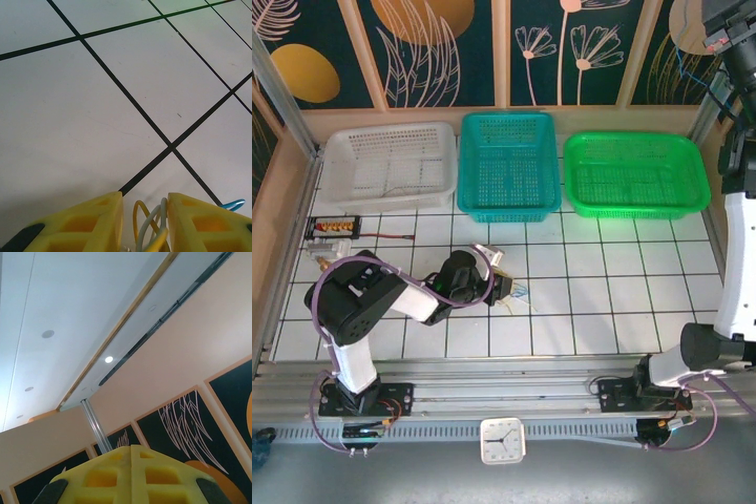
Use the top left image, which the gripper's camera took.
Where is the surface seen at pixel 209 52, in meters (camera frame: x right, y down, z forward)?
(0.085, -0.074, 0.205)

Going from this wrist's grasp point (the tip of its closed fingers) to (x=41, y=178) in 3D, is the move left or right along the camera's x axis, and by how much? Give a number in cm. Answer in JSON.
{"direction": "left", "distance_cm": 4.8}

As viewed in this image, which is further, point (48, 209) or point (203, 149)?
point (203, 149)

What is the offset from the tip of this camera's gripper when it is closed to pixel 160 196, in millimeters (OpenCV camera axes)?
(11, 5, 23)

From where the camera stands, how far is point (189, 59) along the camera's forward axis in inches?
7.34

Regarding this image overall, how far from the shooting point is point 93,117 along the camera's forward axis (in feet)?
0.406

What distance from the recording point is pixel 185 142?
0.140m

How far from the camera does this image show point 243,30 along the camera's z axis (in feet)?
0.865

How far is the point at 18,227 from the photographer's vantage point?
88 millimetres

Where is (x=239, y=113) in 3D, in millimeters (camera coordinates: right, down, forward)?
(102, -12, 178)

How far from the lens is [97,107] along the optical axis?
128mm

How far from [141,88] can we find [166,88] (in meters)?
0.022

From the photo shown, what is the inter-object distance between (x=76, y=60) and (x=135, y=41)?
0.058 meters

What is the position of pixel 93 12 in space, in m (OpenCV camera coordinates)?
(-0.026, -0.091, 0.167)

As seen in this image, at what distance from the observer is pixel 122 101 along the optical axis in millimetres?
137

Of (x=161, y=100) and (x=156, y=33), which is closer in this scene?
(x=161, y=100)

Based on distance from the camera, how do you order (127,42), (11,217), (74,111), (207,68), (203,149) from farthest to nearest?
1. (207,68)
2. (127,42)
3. (203,149)
4. (74,111)
5. (11,217)

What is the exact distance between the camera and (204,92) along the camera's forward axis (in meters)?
0.172

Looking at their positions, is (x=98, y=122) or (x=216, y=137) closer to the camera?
(x=98, y=122)

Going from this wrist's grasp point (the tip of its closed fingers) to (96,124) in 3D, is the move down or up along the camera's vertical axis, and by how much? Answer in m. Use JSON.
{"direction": "up", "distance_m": 0.036}

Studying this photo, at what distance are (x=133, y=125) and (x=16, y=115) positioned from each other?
0.064m

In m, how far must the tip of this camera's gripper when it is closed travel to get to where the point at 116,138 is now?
0.042

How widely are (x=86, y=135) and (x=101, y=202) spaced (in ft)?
0.148

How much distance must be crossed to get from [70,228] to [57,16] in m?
0.141

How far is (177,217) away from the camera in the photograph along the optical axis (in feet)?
0.236

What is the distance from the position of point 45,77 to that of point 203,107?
117mm

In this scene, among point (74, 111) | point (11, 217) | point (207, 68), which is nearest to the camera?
point (11, 217)
